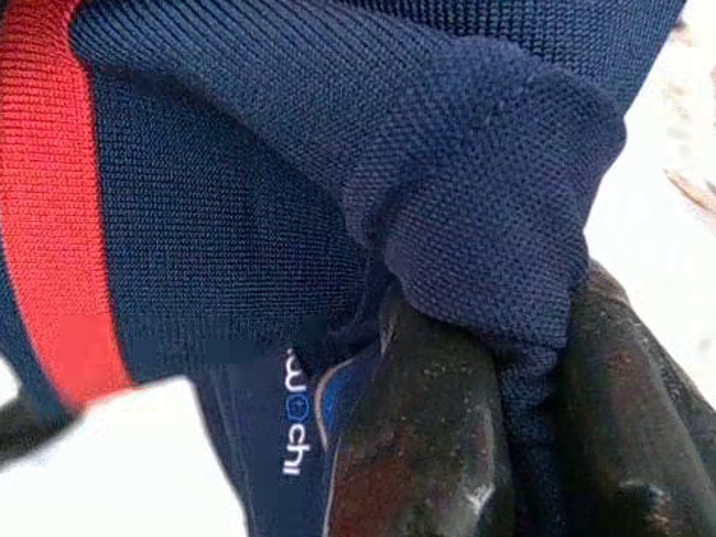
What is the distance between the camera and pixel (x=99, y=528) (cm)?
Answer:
74.7 cm
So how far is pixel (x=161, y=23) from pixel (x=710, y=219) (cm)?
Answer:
119.0 cm
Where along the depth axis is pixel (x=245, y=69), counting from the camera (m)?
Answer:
0.079 m
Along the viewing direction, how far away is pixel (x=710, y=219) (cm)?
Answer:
107.0 cm
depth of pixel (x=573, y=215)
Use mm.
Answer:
65 mm
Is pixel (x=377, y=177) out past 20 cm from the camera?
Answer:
no
